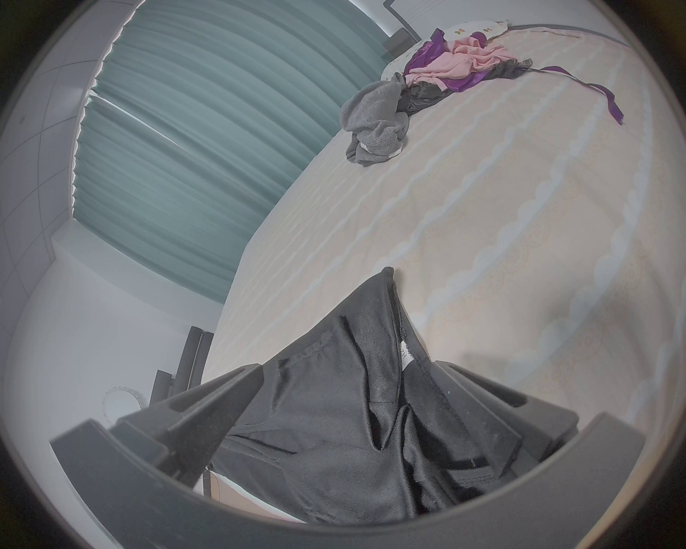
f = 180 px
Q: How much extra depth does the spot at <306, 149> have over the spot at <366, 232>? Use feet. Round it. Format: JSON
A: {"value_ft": 3}
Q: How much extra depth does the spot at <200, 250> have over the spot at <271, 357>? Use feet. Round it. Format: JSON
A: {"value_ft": 5}
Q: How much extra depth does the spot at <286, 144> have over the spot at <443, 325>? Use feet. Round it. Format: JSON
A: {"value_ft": 4}
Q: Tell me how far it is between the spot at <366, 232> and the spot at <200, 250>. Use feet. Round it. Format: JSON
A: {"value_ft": 7}
